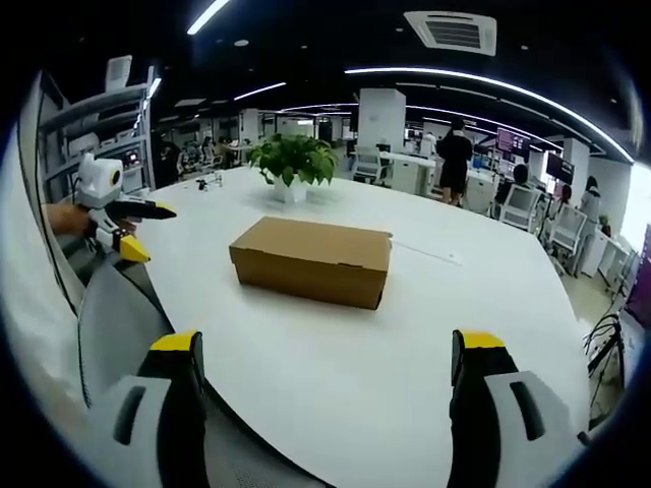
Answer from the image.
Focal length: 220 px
Query: Checking: how far is the plant at (293, 165) from my camera right now?
Result: 78.2 centimetres
Query: What's the camera depth reading for the shoe box at (311, 260)?
Result: 35.5 centimetres
Query: Depth estimate for the surface at (396, 98), please.
Result: 461.9 centimetres
Query: Depth-wise, the surface at (374, 70) or the surface at (304, 321): which comes first?
Result: the surface at (304, 321)
Query: The surface at (199, 308) — depth?
Result: 35.0 centimetres
